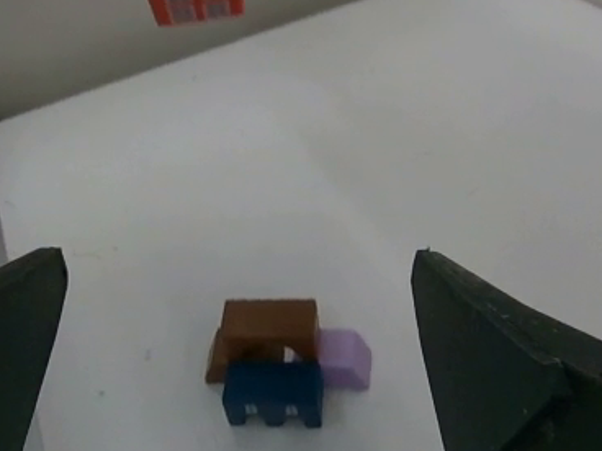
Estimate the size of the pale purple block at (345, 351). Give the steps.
Physical size ≈ 3.7 cm
Opposite edges: (345, 329), (345, 388)
Apparent size = 388 - 329 = 59 px
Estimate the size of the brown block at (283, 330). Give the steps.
Physical size ≈ 6.1 cm
Opposite edges: (220, 330), (318, 330)
Apparent size = 318 - 220 = 98 px
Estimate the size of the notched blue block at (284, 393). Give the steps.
Physical size ≈ 6.1 cm
Opposite edges: (223, 391), (323, 395)
Apparent size = √((323 - 223)² + (395 - 391)²) = 100 px
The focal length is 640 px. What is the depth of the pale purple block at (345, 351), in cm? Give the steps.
Depth = focal length × physical size / apparent size = 640 × 3.7 / 59 = 40.1 cm
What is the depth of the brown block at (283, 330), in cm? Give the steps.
Depth = focal length × physical size / apparent size = 640 × 6.1 / 98 = 39.8 cm
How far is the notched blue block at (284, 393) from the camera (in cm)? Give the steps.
Depth = focal length × physical size / apparent size = 640 × 6.1 / 100 = 39.0 cm
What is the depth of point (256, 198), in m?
0.570
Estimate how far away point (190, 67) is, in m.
0.760
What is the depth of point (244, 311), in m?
0.409
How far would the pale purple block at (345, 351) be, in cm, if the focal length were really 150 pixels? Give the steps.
Depth = focal length × physical size / apparent size = 150 × 3.7 / 59 = 9.4 cm
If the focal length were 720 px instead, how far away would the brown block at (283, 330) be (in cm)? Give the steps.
Depth = focal length × physical size / apparent size = 720 × 6.1 / 98 = 44.8 cm
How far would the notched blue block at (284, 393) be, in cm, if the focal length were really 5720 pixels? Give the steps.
Depth = focal length × physical size / apparent size = 5720 × 6.1 / 100 = 348.9 cm
